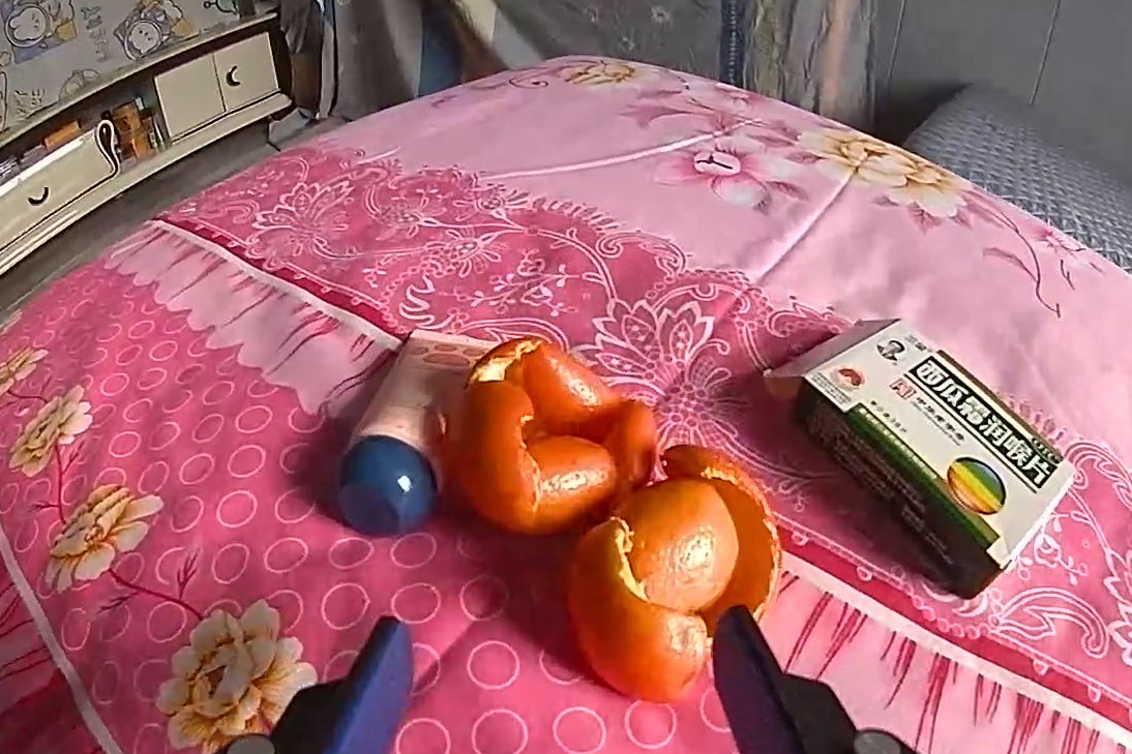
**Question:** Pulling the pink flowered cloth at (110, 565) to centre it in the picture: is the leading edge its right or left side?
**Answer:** right

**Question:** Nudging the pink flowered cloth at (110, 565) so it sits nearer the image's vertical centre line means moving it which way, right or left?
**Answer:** right

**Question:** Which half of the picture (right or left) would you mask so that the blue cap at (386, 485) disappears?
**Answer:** left

